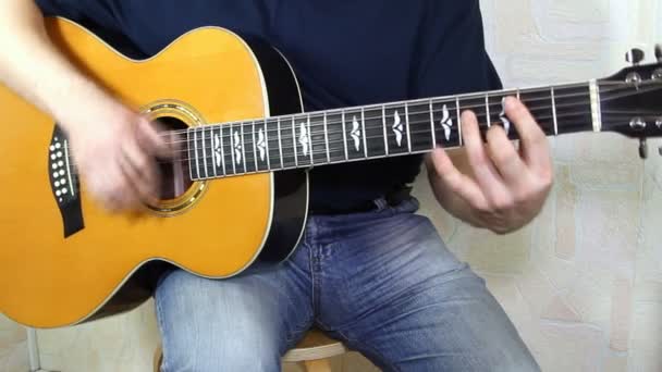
If I'm looking through this camera, how far away is the spot at pixel (115,203)?

4.3 ft

So how far away from us is the sound hole in this picture?

4.4 ft

what depth is the spot at pixel (220,246) at

4.3 ft

Tell me the distance from the viewpoint to the spot at pixel (408,212).

4.8 ft

Depth of the spot at pixel (624,112) from the viewer?

3.7 ft

How far is the sound hole at (176,163) away from the spot at pixel (220,246)?

0.4 ft

Q: distance between the spot at pixel (115,203) and the spot at pixel (624,112)?

2.0 ft

